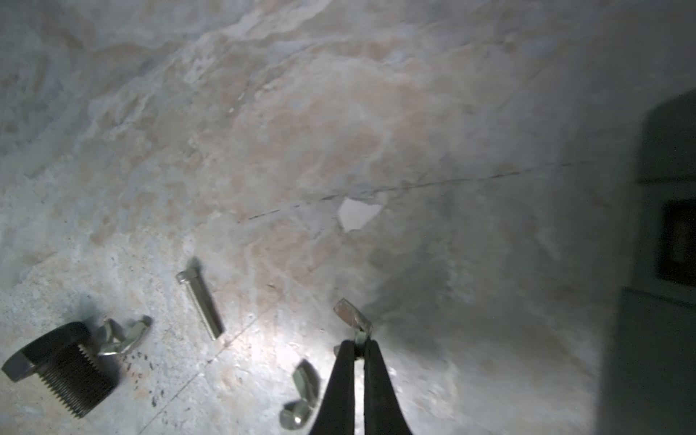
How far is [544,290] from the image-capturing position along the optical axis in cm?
11.0

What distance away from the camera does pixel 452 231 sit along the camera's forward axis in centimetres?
11.3

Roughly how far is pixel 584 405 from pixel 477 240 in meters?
0.08

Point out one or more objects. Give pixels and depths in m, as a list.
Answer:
- small silver metal wing nut (351,314): 0.117 m
- marbled tabletop (339,112): 0.117 m

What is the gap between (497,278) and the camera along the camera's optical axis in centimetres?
11.1

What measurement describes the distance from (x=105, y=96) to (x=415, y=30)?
160mm

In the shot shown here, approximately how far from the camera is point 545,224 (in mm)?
110

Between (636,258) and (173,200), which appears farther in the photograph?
(173,200)

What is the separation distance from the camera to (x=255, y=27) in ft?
0.39

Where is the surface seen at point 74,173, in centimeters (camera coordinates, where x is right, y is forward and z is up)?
(-14.7, 12.9, 2.0)

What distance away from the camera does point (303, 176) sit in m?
0.12

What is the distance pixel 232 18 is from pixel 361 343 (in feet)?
0.52

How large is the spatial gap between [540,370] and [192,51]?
0.22 m

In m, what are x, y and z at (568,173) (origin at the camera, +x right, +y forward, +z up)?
(0.097, 0.109, 0.017)

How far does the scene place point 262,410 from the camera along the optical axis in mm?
121

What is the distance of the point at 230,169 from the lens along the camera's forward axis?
12.2 centimetres

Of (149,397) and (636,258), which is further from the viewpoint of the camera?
(149,397)
